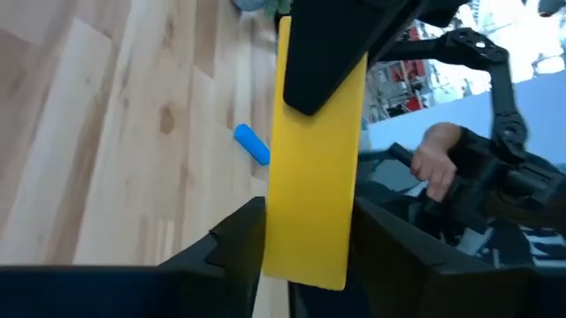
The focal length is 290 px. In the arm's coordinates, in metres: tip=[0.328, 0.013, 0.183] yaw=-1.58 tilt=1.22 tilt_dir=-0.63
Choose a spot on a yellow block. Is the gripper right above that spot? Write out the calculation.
Yellow block: pixel (313, 160)
Where the gripper would land: (61, 263)
Gap right in the image ≈ -0.016 m, after correcting for the viewing angle (in raw pixels, the point is right of the landing spot)
Gap up in the image ≈ 0.012 m
Image right, in the arm's axes = (cos(yaw), sin(yaw)) = (cos(-1.58), sin(-1.58)) = (-0.009, -1.000)
Image up, in the arm's axes = (-sin(yaw), cos(yaw)) = (1.000, -0.009)
Move = gap right · image right + gap up · image up = -0.016 · (-0.009, -1.000) + 0.012 · (1.000, -0.009) = (0.012, 0.016) m
New position = tip + move = (0.328, 0.013) + (0.012, 0.016) = (0.340, 0.029) m
Distance to move = √(0.012² + 0.016²) = 0.02000 m
Lined up (within 0.02 m)? 0.02000 ≥ 0.02, so no
